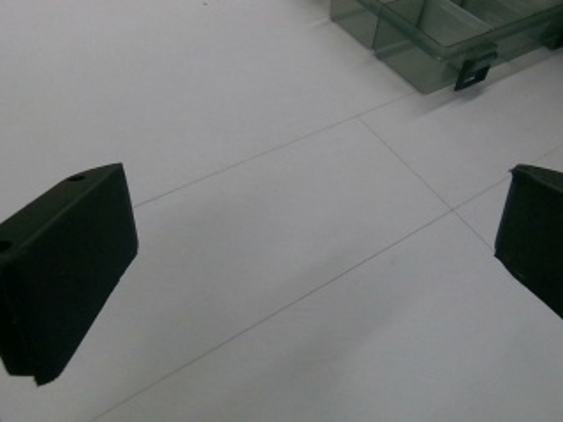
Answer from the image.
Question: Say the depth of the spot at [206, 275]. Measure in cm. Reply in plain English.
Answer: I'd estimate 19.2 cm.

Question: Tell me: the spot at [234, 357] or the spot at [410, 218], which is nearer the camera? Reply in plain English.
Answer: The spot at [234, 357] is in front.

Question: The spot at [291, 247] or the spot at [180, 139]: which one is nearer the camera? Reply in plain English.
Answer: The spot at [291, 247], it seems.

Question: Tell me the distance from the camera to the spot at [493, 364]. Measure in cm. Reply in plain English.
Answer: Approximately 17.0 cm.

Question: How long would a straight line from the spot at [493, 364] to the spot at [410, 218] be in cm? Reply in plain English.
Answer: ~8.3 cm

